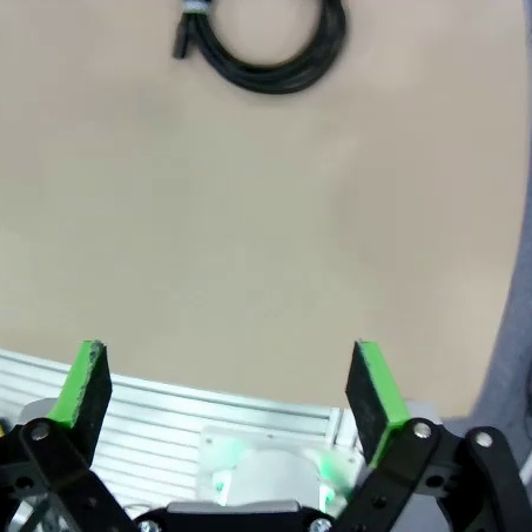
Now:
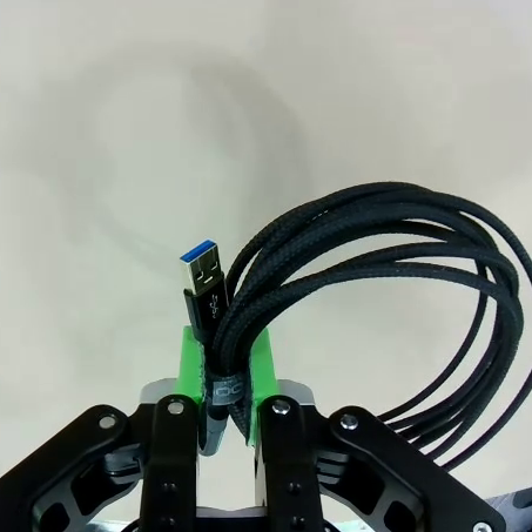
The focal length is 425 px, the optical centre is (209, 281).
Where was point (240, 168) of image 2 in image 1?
[58, 47]
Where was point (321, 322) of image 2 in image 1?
[102, 146]
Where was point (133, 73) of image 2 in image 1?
[16, 4]
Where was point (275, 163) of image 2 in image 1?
[76, 42]
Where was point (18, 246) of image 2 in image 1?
out of view
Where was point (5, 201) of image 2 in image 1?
out of view
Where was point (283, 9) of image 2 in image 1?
out of view
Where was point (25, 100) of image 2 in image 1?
out of view
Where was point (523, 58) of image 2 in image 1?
out of view
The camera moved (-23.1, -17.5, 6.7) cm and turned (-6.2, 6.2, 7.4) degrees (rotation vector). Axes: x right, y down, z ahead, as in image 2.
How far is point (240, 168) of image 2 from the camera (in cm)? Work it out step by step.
In image 1: (58, 47)
Lens distortion: too large to triangulate
Depth: about 23.9 cm
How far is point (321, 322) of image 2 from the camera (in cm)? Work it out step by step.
In image 1: (102, 146)
Lens distortion: too large to triangulate
Depth: about 27.6 cm
